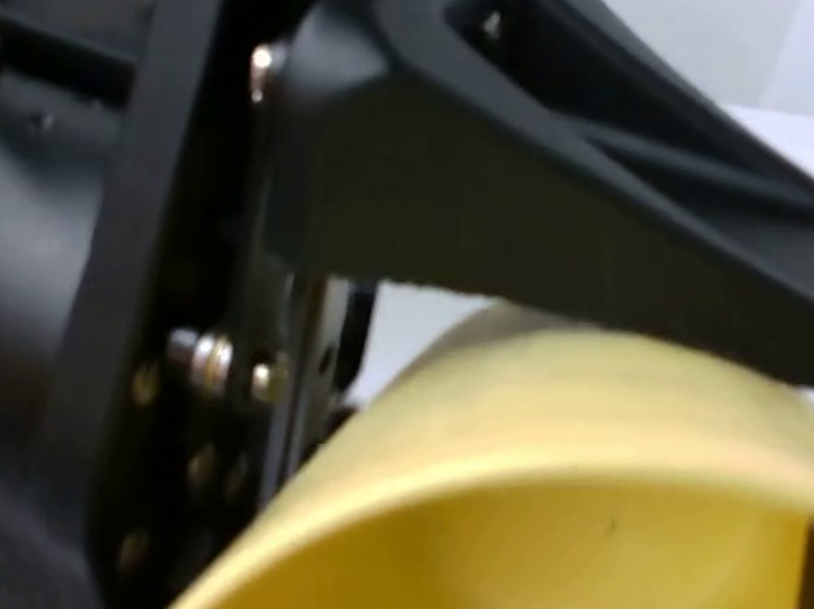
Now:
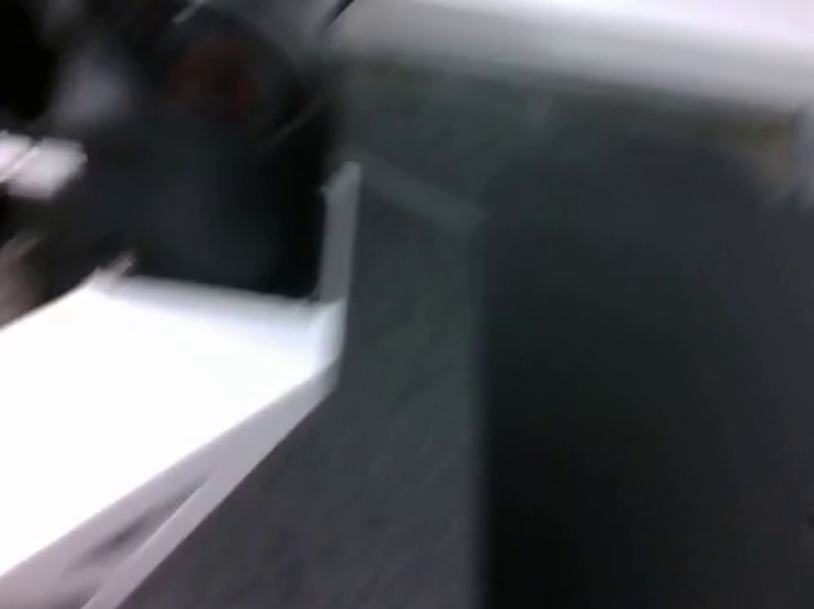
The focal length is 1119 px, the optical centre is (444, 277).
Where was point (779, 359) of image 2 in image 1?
out of view
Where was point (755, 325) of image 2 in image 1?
out of view
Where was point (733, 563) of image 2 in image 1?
out of view
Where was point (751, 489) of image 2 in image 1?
out of view
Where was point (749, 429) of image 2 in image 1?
out of view
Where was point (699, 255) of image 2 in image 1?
out of view
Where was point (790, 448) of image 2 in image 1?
out of view
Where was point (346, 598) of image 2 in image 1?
out of view
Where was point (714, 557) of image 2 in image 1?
out of view
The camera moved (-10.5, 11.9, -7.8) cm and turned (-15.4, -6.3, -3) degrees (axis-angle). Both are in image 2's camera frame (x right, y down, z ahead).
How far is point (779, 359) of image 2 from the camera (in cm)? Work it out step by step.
Match in image 1: out of view, so can't triangulate
Depth by eye ≈ 54.2 cm
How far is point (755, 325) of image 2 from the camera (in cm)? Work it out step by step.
Match in image 1: out of view, so can't triangulate
Depth by eye ≈ 55.4 cm
